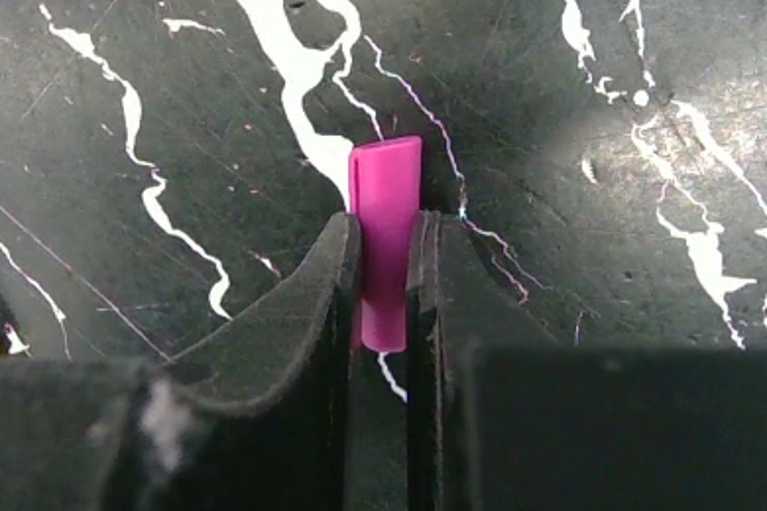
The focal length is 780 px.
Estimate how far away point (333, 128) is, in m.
0.149
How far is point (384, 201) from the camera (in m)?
0.141
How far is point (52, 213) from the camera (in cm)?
15.8
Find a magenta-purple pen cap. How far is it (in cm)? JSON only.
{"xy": [384, 170], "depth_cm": 14.1}
